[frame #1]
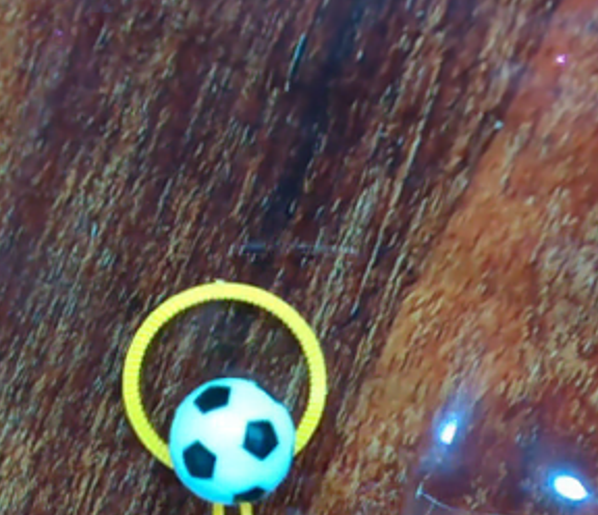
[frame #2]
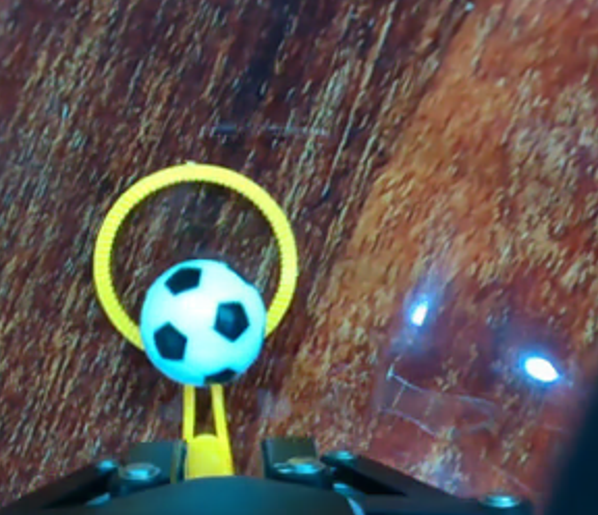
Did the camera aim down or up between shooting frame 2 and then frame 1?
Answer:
up
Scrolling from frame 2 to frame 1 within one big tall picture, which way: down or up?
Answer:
up
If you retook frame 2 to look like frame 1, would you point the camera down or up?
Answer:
up
